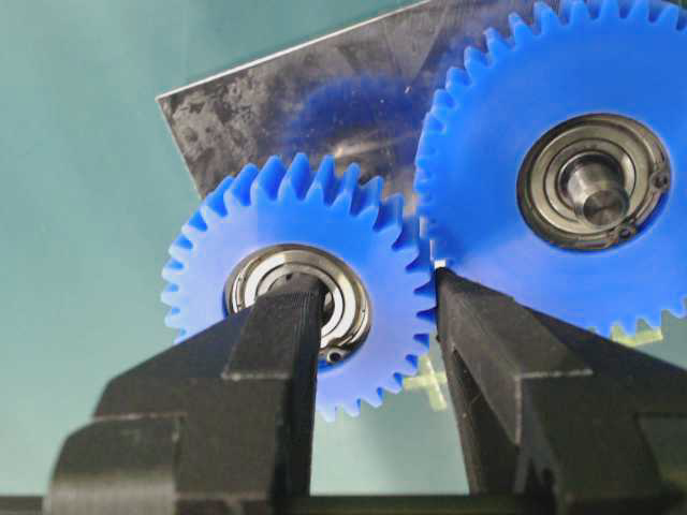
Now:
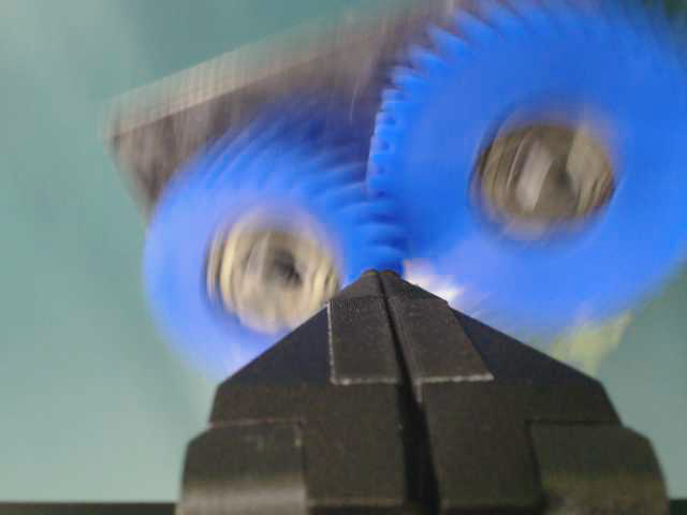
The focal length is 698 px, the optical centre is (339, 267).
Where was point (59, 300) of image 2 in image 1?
[114, 322]
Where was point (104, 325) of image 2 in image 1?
[153, 346]
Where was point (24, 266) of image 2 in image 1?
[84, 289]
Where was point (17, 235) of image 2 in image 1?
[79, 262]
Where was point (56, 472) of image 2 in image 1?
hidden
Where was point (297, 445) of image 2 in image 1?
on the gripper
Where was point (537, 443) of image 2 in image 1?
on the gripper
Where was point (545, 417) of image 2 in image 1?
on the gripper
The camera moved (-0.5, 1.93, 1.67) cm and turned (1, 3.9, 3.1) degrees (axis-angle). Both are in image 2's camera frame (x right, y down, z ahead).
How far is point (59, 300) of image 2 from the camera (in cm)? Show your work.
Match in image 1: (114, 322)
Lens distortion: small
With the camera's turn undone = (114, 322) rotated by (-1, -3.9, -3.1) degrees = (64, 350)
Disparity in y = 350 − 300 = 50 px
Pixels from centre = 350 − 267 = 83 px
Depth = (focal length × move down − pixels from centre × move ahead) / disparity = (698 × 1.93 − 83 × 1.67) / 50 = (1347.14 − 138.61) / 50 = 1208.53 / 50 = 24.2 cm
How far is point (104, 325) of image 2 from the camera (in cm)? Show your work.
Match in image 1: (153, 346)
Lens distortion: small
With the camera's turn undone = (153, 346) rotated by (-1, -3.9, -3.1) degrees = (106, 372)
Disparity in y = 372 − 325 = 47 px
Pixels from centre = 372 − 267 = 105 px
Depth = (focal length × move down − pixels from centre × move ahead) / disparity = (698 × 1.93 − 105 × 1.67) / 47 = (1347.14 − 175.35) / 47 = 1171.79 / 47 = 24.9 cm
